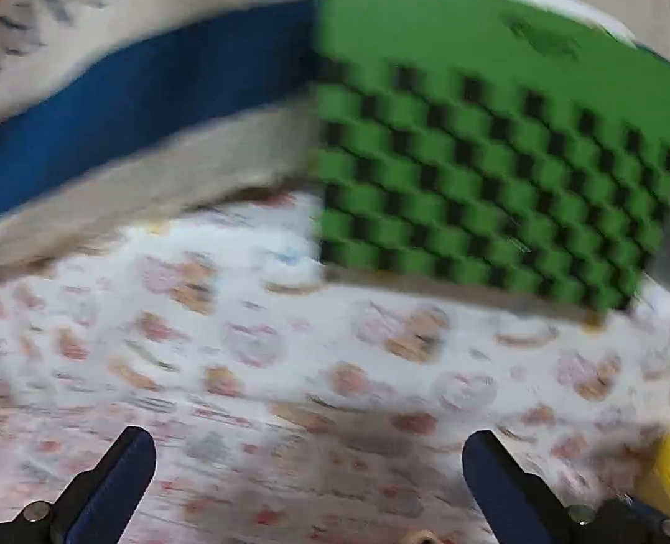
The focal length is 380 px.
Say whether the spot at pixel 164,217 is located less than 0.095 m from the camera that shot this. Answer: no
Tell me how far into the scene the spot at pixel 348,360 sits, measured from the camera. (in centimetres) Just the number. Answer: 22
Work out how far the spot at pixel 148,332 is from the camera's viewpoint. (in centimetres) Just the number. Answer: 23
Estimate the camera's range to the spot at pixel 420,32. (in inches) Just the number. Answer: 5
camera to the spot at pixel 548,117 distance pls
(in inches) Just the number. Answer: 5
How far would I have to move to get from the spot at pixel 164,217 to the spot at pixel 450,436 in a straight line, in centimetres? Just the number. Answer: 24
